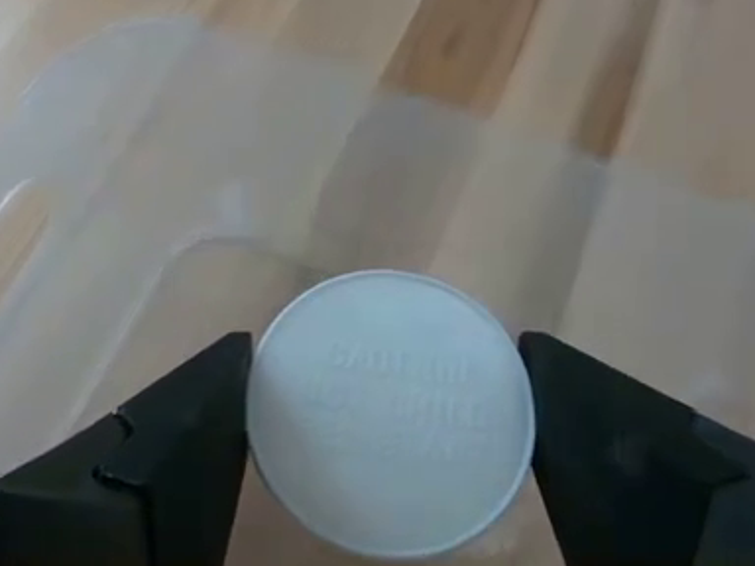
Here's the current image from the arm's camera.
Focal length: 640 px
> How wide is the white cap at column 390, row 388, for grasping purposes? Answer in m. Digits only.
0.042
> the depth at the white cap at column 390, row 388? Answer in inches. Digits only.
3.7
